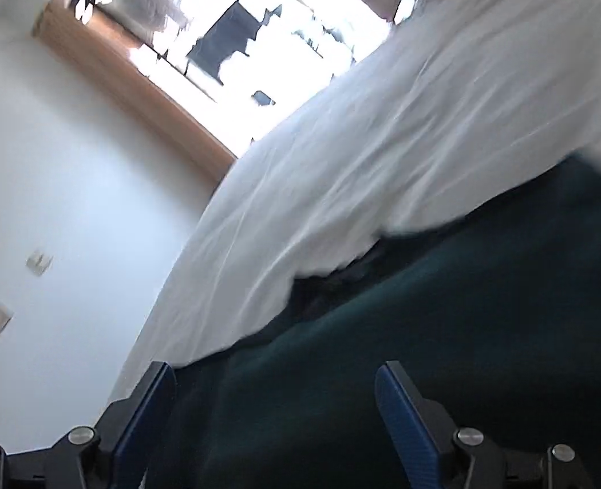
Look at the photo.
Operator: Depth to pixel [24, 180], please. (in m)
Robot: 1.34 metres
Operator: hey which is further back, pixel [58, 19] or pixel [90, 333]
Robot: pixel [58, 19]
Operator: Distance from camera: which is greater, pixel [72, 280] or pixel [208, 143]?
Robot: pixel [208, 143]
Operator: Report the depth value at pixel [84, 317]. (in m)
Robot: 1.32 metres
Operator: How far from the camera would you say pixel [143, 29] is (m)?
Robot: 2.11 metres
